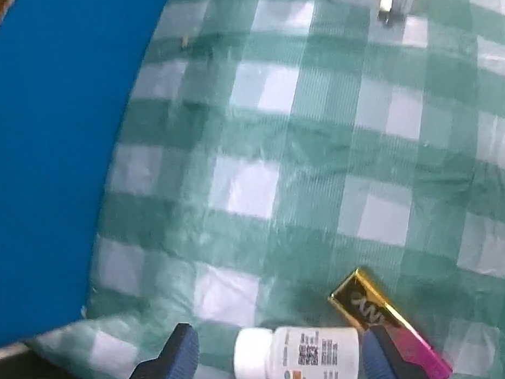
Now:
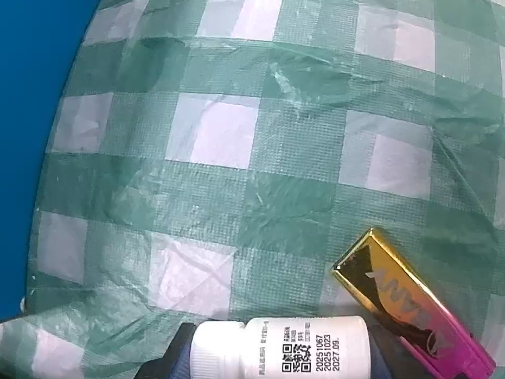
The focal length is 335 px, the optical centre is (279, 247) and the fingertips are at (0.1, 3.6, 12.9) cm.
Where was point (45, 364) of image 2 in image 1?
[101, 358]
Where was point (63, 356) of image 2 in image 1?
[119, 352]
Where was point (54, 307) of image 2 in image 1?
[112, 314]
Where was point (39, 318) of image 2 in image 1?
[98, 322]
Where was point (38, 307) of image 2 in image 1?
[97, 313]
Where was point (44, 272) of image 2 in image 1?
[104, 286]
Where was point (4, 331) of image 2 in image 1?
[63, 332]
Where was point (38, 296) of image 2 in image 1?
[98, 305]
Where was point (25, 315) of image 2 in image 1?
[85, 319]
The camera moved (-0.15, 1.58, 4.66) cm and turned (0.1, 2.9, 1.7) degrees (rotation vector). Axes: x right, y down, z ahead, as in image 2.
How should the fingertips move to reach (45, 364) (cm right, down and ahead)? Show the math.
Same point in image 1: (101, 358)
Lens distortion: too large to triangulate
Depth by eye ≈ 13.6 cm
Right of the camera ≈ -12.3 cm
Down from the camera ≈ 6.1 cm
From the fingertips = (right, down, depth) - fingertips = (-12.3, 6.1, 13.6) - (0.1, 3.6, 12.9) = (-12.4, 2.5, 0.7) cm
If I closed now, would that point be between the fingertips? no
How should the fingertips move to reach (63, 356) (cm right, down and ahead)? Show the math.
Same point in image 1: (119, 352)
Lens distortion: too large to triangulate
Depth by eye ≈ 13.4 cm
Right of the camera ≈ -10.7 cm
Down from the camera ≈ 5.4 cm
From the fingertips = (right, down, depth) - fingertips = (-10.7, 5.4, 13.4) - (0.1, 3.6, 12.9) = (-10.8, 1.8, 0.5) cm
If I closed now, would that point be between the fingertips? no
